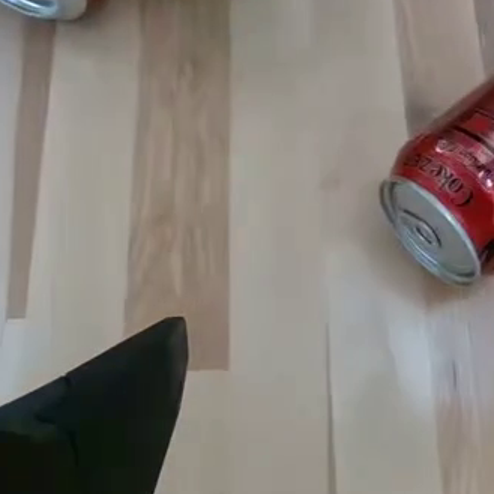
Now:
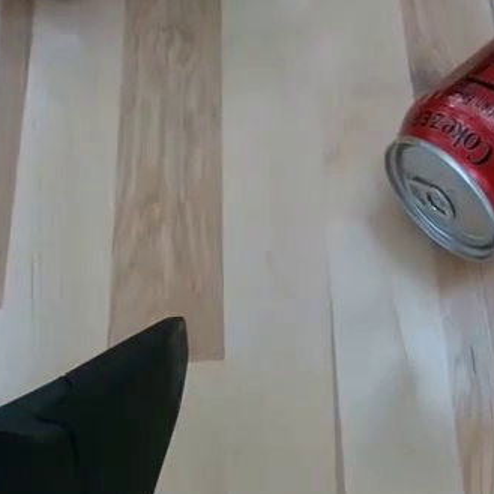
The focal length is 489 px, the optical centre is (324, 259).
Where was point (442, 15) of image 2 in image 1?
[435, 51]
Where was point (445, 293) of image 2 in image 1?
[431, 312]
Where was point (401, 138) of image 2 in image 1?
[393, 177]
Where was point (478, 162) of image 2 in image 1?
[460, 205]
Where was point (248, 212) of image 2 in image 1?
[253, 233]
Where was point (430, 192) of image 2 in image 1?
[418, 225]
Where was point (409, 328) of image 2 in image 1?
[397, 343]
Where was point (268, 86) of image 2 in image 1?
[272, 115]
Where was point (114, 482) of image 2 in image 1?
on the gripper
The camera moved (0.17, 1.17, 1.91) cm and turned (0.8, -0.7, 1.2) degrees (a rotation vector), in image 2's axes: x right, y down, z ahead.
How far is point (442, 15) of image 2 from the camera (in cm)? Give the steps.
Same point in image 1: (435, 51)
Lens distortion: small
Without the rotation = (435, 51) rotated by (-0.8, 0.7, -1.2) degrees = (436, 56)
Disparity in y = 56 - 15 = 41 px
Pixels from centre = 56 - 259 = -203 px
Depth = (focal length * move down - pixels from centre * move ahead) / disparity = (489 * 1.17 - (-203) * 1.91) / 41 = (572.13 - (-387.73)) / 41 = 959.86 / 41 = 23.4 cm
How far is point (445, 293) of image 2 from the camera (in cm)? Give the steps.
Same point in image 1: (431, 312)
Lens distortion: small
Without the rotation = (431, 312) rotated by (-0.8, 0.7, -1.2) degrees = (439, 317)
Disparity in y = 317 - 293 = 24 px
Pixels from centre = 317 - 259 = 58 px
Depth = (focal length * move down - pixels from centre * move ahead) / disparity = (489 * 1.17 - 58 * 1.91) / 24 = (572.13 - 110.78) / 24 = 461.35 / 24 = 19.2 cm
